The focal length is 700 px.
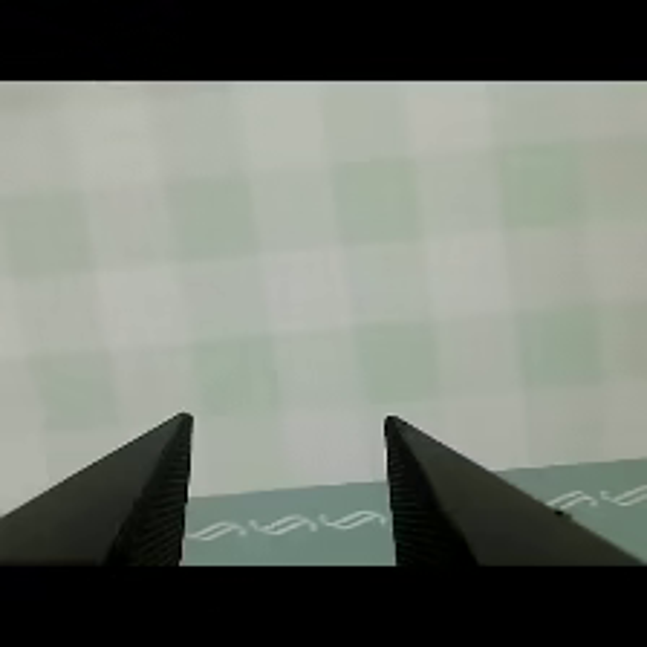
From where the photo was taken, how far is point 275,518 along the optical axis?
34.7 cm

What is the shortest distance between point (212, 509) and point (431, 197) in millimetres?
187

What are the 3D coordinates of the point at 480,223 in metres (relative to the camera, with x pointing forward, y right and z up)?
(0.330, 0.085, 0.053)

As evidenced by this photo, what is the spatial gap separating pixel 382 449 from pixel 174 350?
0.113 metres

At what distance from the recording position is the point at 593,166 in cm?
32.8

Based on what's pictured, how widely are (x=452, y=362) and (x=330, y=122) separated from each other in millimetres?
128

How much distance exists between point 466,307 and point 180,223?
14.3 centimetres

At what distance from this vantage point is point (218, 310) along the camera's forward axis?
335 millimetres

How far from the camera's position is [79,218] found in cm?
32.9

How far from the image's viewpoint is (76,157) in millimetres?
326

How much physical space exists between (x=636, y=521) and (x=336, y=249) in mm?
202

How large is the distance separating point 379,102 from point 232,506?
208mm

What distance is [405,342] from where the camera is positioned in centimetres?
33.7

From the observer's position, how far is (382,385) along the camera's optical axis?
33.9 centimetres

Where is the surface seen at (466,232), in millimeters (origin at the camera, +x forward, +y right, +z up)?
(331, 79, 49)

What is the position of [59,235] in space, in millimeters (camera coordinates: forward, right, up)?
(330, -115, 47)

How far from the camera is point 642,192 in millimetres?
329

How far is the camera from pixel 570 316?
0.335 m
